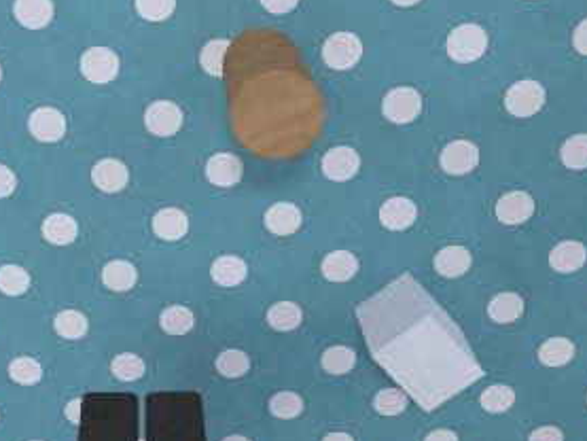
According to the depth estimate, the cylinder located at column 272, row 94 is 0.288 m from the camera.
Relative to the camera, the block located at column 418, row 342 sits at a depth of 0.374 m.
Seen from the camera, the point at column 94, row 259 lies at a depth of 0.381 m.
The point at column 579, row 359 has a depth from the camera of 0.433 m.
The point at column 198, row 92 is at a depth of 0.353 m.
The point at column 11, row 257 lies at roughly 0.376 m from the camera.
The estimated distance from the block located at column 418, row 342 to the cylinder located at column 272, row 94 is 0.139 m.
